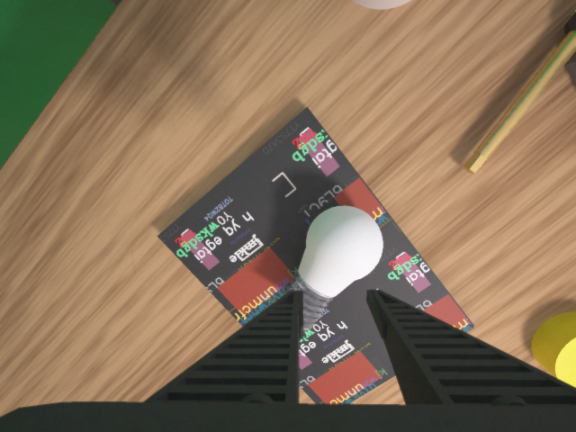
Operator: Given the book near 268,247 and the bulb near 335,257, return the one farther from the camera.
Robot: the book
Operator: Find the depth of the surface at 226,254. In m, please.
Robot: 0.191m
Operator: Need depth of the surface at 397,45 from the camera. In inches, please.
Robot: 6.6in
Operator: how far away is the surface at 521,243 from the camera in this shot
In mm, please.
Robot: 192mm
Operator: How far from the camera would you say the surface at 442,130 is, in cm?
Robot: 17.7cm
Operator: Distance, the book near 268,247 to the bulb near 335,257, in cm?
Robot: 5.6cm
